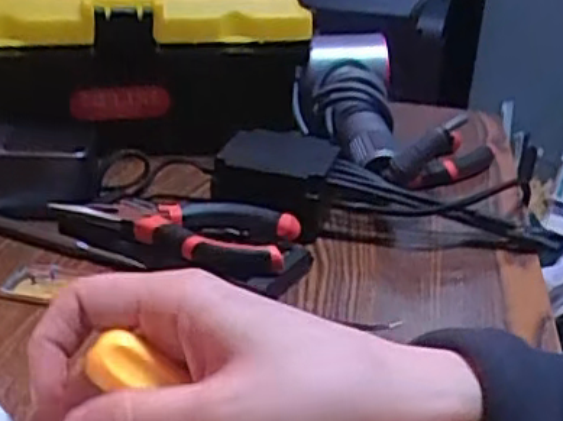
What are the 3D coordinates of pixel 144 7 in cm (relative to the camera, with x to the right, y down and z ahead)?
(-9.6, -14.1, 57.6)

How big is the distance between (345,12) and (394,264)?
711 millimetres

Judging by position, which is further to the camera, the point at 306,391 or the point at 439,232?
the point at 439,232

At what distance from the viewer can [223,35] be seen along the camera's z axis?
0.599 metres

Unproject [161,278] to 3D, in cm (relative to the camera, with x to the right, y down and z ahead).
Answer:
(-3.8, 2.1, 25.6)

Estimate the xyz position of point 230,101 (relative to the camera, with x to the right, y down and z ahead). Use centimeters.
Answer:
(-4.0, -8.7, 65.8)

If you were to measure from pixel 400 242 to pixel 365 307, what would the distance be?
0.086 m

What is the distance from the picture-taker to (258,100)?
682 mm

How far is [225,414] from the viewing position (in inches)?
8.94

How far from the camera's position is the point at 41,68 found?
1.889ft

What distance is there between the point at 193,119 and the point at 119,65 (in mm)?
86

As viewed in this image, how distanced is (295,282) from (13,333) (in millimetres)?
163

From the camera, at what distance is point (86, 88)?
23.81 inches

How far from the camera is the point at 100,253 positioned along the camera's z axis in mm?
507

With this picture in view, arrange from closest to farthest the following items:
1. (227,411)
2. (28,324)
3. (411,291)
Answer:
(227,411), (28,324), (411,291)

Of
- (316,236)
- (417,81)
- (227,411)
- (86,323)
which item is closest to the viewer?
(227,411)

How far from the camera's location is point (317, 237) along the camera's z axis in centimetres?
55.1

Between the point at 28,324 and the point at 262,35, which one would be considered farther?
the point at 262,35

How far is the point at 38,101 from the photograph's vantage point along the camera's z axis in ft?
1.998

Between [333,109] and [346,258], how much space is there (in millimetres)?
154

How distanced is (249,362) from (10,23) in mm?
410

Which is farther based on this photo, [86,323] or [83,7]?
[83,7]

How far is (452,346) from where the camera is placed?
264 mm
